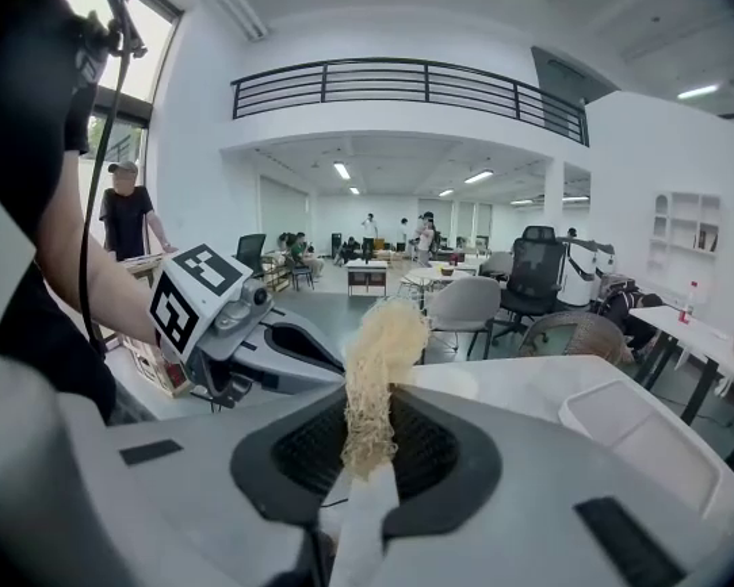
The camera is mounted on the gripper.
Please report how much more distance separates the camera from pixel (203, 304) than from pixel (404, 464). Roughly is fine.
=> 41 millimeters
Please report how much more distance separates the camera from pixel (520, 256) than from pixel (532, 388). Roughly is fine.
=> 1420 millimeters
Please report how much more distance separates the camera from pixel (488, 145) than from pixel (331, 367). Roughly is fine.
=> 2042 millimeters
